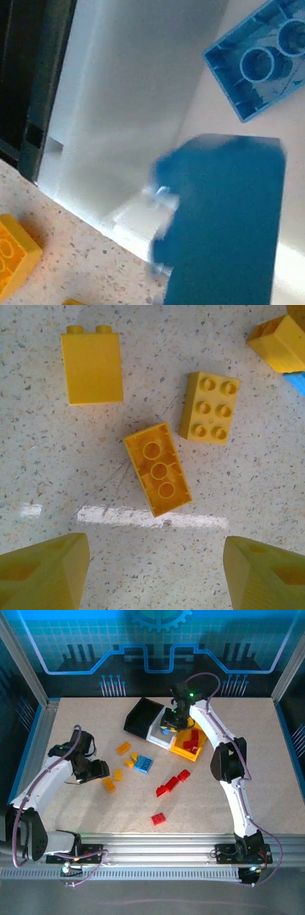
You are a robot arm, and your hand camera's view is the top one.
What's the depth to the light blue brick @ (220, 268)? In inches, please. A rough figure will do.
Around 3 in
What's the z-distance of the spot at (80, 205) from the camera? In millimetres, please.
Around 148 mm
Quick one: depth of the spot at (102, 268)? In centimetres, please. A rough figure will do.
Around 24 cm
